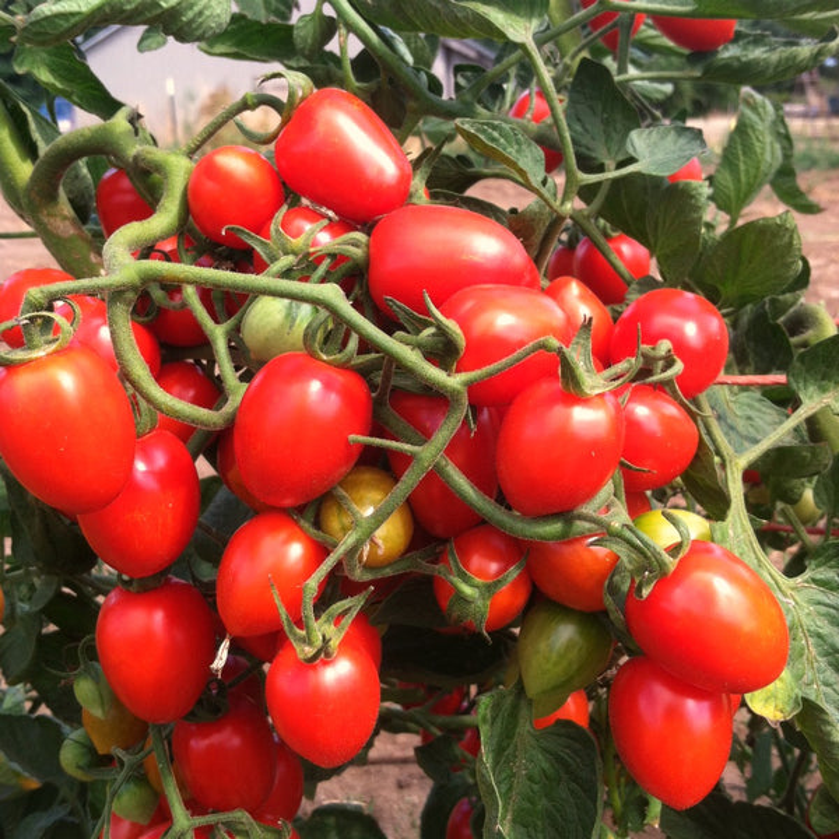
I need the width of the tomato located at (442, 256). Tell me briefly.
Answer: 1.0 inches wide.
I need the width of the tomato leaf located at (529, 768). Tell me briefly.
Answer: 1.3 inches wide.
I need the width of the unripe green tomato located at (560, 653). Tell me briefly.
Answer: 0.9 inches wide.
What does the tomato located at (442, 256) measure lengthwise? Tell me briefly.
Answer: close to 1.6 inches
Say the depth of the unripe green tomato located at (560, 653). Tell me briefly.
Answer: That's 14.7 inches.
